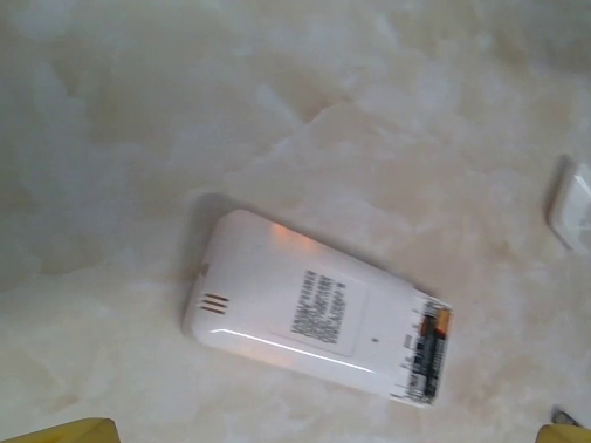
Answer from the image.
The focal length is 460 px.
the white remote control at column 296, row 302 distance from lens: 18.0 cm
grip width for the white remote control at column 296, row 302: 5.2 cm
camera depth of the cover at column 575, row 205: 31.6 cm
